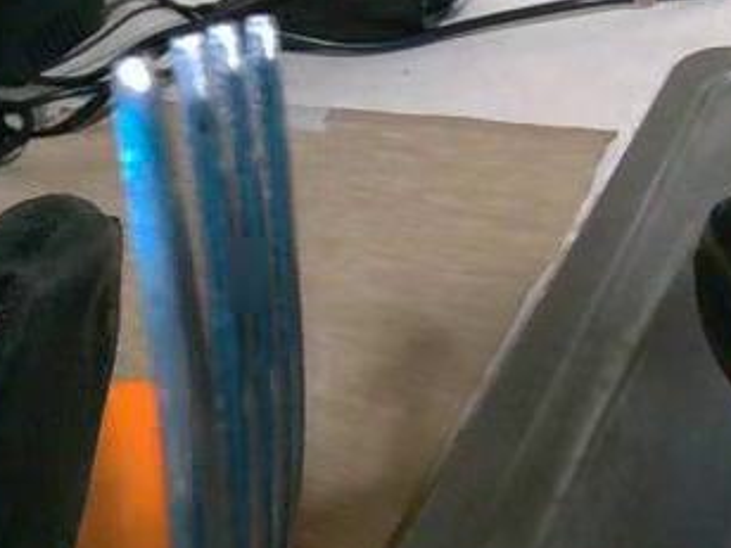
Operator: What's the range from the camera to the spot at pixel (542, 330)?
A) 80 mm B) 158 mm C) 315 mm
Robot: C)
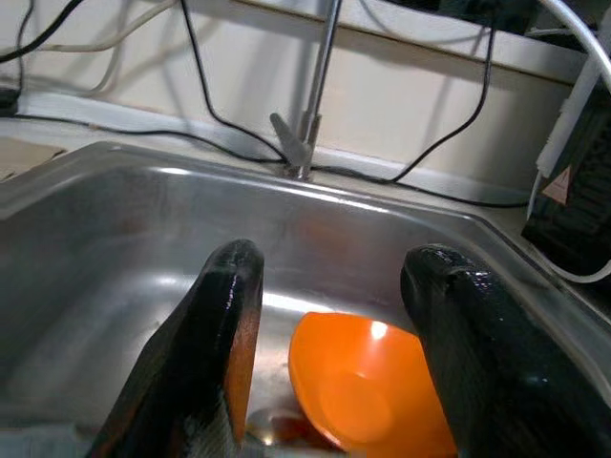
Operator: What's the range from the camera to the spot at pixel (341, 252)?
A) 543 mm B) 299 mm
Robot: A)
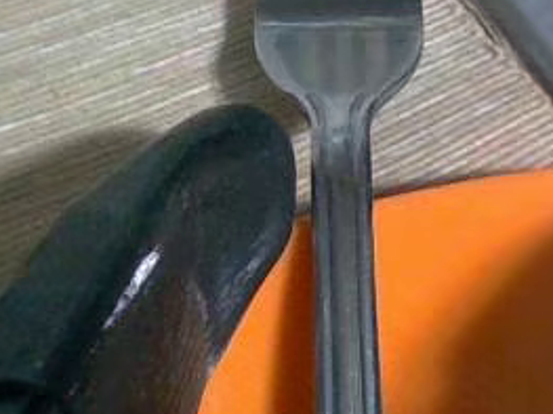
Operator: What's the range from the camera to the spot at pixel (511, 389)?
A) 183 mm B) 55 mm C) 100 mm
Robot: C)
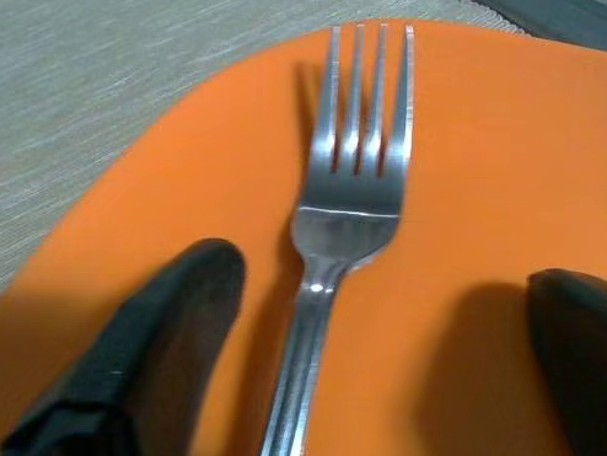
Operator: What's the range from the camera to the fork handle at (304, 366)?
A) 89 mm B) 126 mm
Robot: A)
